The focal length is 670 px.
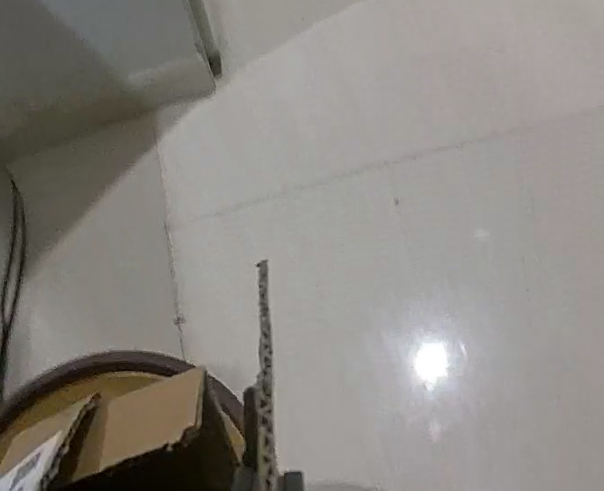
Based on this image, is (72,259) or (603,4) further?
(603,4)

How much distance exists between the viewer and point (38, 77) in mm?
1034

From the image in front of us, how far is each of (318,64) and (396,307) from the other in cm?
53.7

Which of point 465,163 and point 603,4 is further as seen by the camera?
point 603,4

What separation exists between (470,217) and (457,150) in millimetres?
133

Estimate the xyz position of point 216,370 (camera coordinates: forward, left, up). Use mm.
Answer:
(769, 99, -144)

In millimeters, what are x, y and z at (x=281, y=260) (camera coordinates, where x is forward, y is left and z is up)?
(863, 26, -20)

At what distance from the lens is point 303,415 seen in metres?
0.71

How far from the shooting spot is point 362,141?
0.99m

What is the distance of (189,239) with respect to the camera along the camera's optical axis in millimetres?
918

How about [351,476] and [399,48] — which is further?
[399,48]

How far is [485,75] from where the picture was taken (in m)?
1.05

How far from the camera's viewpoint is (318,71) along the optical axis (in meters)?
1.13

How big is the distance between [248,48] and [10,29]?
0.45 m

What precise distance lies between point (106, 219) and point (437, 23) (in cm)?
68.8

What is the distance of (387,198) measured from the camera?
905mm

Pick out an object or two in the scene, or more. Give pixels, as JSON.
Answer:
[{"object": "brown cardboard box", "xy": [139, 425]}]

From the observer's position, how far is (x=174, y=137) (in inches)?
42.43
